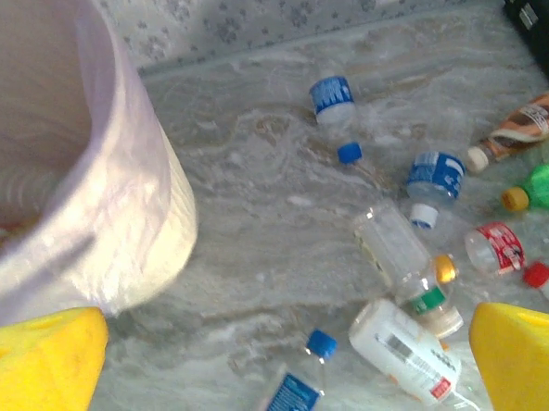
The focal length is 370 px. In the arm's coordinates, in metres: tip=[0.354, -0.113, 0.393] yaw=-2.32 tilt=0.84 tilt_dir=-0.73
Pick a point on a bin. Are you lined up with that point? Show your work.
Bin: pixel (129, 180)
Where the gripper would land if lowered vertically: (292, 335)
Error right in the image: about -0.095 m
Error up in the image: about 0.083 m
Image right, in the arm's axes = (cos(yaw), sin(yaw)) = (cos(-2.32), sin(-2.32)) = (-0.681, -0.732)
Image up, in the arm's axes = (-sin(yaw), cos(yaw)) = (0.732, -0.681)
Move = error right * image right + error up * image up = -0.095 * (-0.681, -0.732) + 0.083 * (0.732, -0.681) = (0.125, 0.013) m
New position = tip + move = (0.354, -0.113) + (0.125, 0.013) = (0.479, -0.100) m
Length of the move = sqrt(0.125^2 + 0.013^2) = 0.126 m
Lined up (within 0.02 m)? 0.126 >= 0.02, so no
